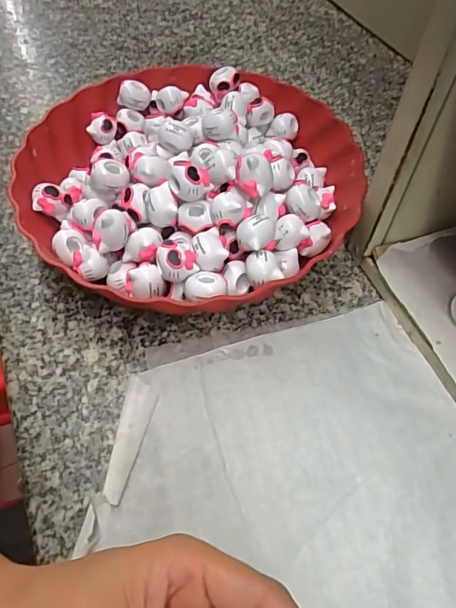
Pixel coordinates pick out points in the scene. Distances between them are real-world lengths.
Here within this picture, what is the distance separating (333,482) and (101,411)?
136 millimetres

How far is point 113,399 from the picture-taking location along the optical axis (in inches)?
10.95

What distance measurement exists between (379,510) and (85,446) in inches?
6.35

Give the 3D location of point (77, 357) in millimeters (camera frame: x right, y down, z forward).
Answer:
(-95, 34, 294)

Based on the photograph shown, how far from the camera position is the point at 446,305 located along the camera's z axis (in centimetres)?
30.0

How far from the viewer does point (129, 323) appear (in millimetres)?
309

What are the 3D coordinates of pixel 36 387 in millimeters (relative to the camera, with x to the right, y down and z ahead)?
(-116, 51, 282)

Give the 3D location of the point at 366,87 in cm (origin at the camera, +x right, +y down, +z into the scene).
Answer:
(13.9, -21.9, 47.4)

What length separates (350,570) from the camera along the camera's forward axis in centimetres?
22.6

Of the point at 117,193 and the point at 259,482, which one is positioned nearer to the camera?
the point at 259,482

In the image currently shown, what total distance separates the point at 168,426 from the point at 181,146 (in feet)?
0.65

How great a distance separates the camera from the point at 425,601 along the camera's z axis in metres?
0.22

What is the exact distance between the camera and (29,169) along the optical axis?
335mm

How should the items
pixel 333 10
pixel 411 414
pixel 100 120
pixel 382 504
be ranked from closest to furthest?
pixel 382 504 < pixel 411 414 < pixel 100 120 < pixel 333 10

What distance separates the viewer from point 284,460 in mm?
256

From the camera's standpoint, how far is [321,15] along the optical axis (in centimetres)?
56.1

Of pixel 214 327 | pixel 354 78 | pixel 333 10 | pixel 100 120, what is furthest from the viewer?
pixel 333 10

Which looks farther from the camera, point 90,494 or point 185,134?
point 185,134

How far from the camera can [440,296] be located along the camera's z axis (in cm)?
30.3

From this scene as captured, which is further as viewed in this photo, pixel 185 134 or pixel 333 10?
pixel 333 10

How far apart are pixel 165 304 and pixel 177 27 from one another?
16.74 inches

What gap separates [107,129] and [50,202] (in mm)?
94

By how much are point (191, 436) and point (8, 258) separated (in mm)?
193
